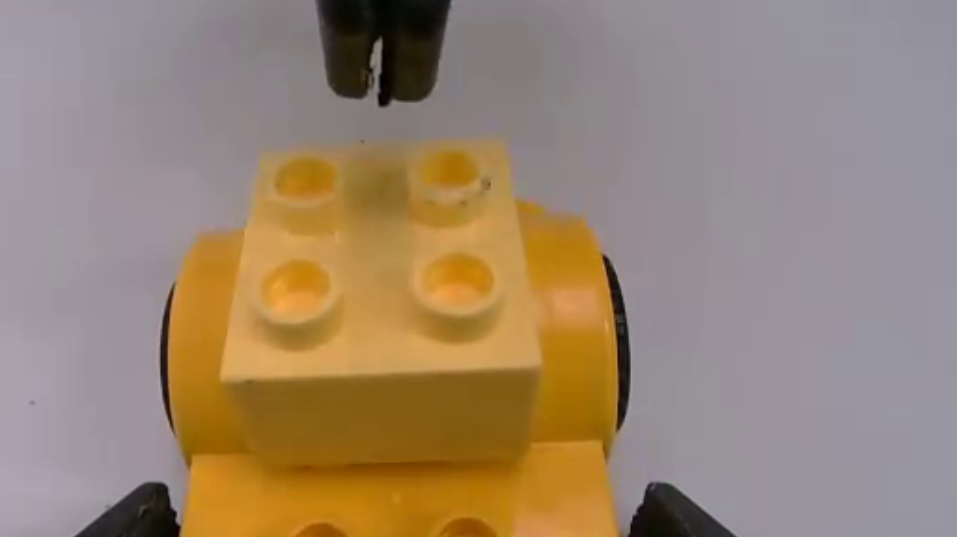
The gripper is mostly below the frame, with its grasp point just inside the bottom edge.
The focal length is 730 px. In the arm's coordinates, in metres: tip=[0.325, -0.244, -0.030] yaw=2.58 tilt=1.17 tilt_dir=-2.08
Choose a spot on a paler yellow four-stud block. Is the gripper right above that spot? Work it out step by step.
Paler yellow four-stud block: at (385, 420)
Where the gripper would land: (398, 528)
Gap right in the image ≈ 0.001 m
Gap up in the image ≈ 0.003 m
Image right, in the arm's axes = (cos(yaw), sin(yaw)) = (cos(2.58), sin(2.58)) = (-0.846, 0.533)
Image up, in the arm's axes = (-sin(yaw), cos(yaw)) = (-0.533, -0.846)
Move = gap right × image right + gap up × image up = 0.001 × (-0.846, 0.533) + 0.003 × (-0.533, -0.846) = (-0.002, -0.002) m
Target = tip + move = (0.325, -0.244) + (-0.002, -0.002) = (0.323, -0.246) m
Length of the move = √((-0.002)² + (-0.002)²) = 0.003 m
Lined up (within 0.02 m)? 0.003 < 0.02, so yes
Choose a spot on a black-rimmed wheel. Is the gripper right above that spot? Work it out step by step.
Black-rimmed wheel: at (614, 340)
Where the gripper would land: (398, 528)
Gap right in the image ≈ 0.028 m
Gap up in the image ≈ 0.015 m
Image right, in the arm's axes = (cos(yaw), sin(yaw)) = (cos(2.58), sin(2.58)) = (-0.846, 0.533)
Image up, in the arm's axes = (-sin(yaw), cos(yaw)) = (-0.533, -0.846)
Move = gap right × image right + gap up × image up = 0.028 × (-0.846, 0.533) + 0.015 × (-0.533, -0.846) = (-0.032, 0.002) m
Target = tip + move = (0.325, -0.244) + (-0.032, 0.002) = (0.293, -0.242) m
Length of the move = √((-0.032)² + 0.002²) = 0.032 m
Lined up (within 0.02 m)? 0.032 ≥ 0.02, so no
